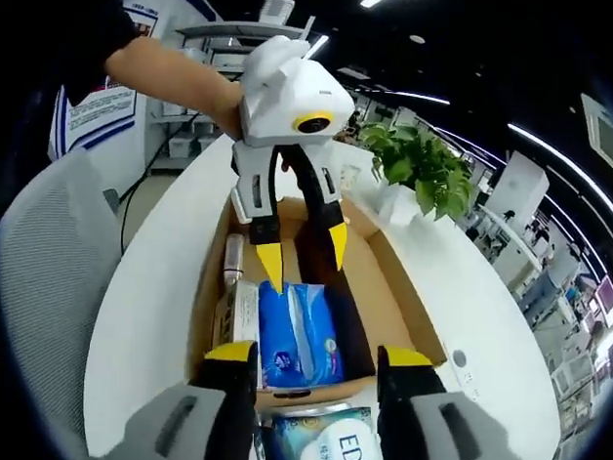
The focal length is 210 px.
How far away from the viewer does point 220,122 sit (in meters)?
0.180

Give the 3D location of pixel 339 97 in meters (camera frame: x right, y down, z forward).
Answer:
(0.019, -0.085, 0.110)

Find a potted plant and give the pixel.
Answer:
(420, 172)

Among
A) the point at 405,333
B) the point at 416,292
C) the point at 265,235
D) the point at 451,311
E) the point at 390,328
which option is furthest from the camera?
the point at 451,311

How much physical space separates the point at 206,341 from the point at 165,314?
9.3cm

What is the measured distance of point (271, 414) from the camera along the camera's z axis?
0.149 meters

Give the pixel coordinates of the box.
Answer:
(392, 299)

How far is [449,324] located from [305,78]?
0.459 meters

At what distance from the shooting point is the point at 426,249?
53.0 cm

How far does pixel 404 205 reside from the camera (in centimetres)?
55.0

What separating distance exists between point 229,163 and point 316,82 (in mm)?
614

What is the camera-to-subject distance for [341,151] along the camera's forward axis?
125.7 cm

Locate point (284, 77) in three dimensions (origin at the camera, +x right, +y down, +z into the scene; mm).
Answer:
(-14, -93, 99)

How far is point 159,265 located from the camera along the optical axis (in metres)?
0.264

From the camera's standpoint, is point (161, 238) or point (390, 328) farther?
point (161, 238)

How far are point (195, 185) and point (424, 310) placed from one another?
577 mm

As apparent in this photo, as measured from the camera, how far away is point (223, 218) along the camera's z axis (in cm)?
27.0

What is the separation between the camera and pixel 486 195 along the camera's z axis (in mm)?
3769

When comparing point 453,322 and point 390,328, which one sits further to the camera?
point 453,322

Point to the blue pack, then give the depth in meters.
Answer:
(299, 338), 0.181 meters
